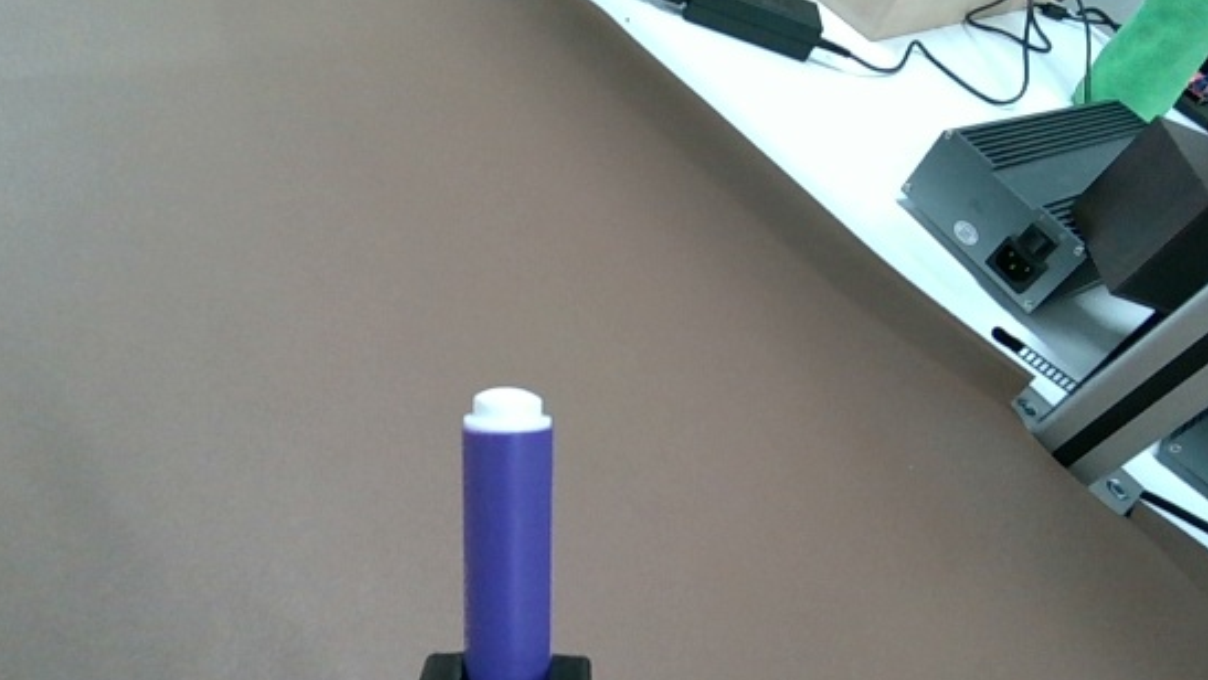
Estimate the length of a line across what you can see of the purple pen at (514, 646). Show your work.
Physical span ≈ 1.5 cm
Opposite edges: (464, 646), (550, 646)
Span in pixels = 550 - 464 = 86 px
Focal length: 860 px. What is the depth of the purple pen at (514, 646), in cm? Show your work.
Distance = focal length × physical span / span in pixels = 860 × 1.5 / 86 = 15.0 cm
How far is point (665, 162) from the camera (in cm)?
50.3
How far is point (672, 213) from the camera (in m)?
0.474
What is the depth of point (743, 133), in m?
0.549
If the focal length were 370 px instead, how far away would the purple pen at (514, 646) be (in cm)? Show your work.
Distance = focal length × physical span / span in pixels = 370 × 1.5 / 86 = 6.5 cm
